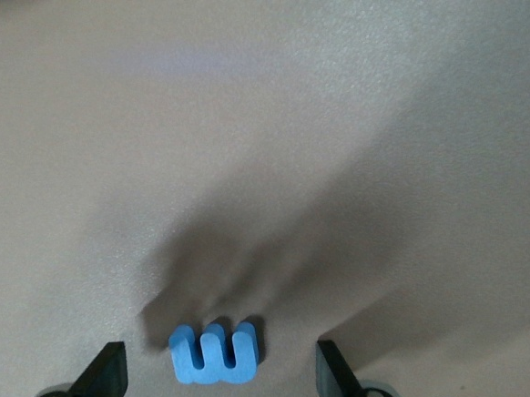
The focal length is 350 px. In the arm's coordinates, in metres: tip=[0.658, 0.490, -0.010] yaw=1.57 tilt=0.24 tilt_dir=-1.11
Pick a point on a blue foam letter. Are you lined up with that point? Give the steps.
Blue foam letter: pixel (215, 354)
Where the gripper would land: (221, 348)
Error right in the picture ≈ 0.002 m
Error up in the picture ≈ 0.008 m
Picture right, in the arm's axes = (cos(yaw), sin(yaw)) = (cos(1.57), sin(1.57)) = (0.001, 1.000)
Picture up, in the arm's axes = (-sin(yaw), cos(yaw)) = (-1.000, 0.001)
Move = error right × picture right + error up × picture up = 0.002 × (0.001, 1.000) + 0.008 × (-1.000, 0.001) = (-0.008, 0.002) m
New position = tip + move = (0.658, 0.490) + (-0.008, 0.002) = (0.650, 0.492) m
Length of the move = √((-0.008)² + 0.002²) = 0.008 m
Lined up (within 0.02 m)? 0.008 < 0.02, so yes
